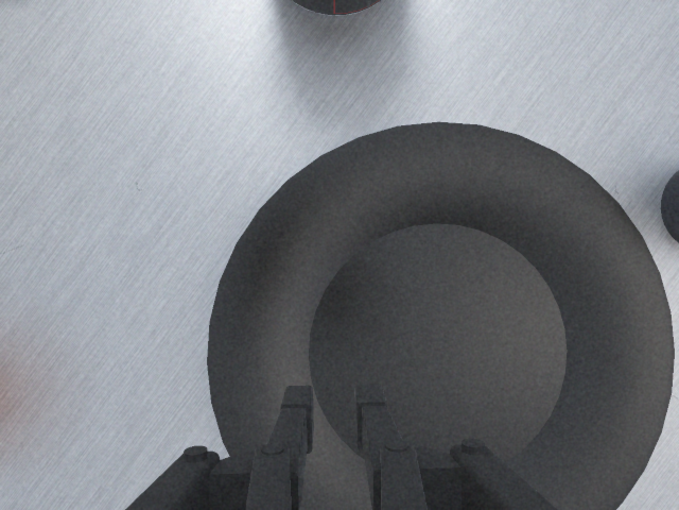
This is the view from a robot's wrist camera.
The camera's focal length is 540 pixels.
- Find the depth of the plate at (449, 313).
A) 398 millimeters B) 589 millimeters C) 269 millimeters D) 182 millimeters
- C
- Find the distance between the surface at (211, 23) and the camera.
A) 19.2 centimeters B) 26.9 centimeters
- B
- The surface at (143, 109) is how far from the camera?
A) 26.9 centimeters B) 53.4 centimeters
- A
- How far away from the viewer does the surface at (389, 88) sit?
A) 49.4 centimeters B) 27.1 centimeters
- B
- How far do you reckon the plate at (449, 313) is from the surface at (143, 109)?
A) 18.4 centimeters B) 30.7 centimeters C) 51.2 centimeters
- A
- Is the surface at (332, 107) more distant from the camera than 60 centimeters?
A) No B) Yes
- A
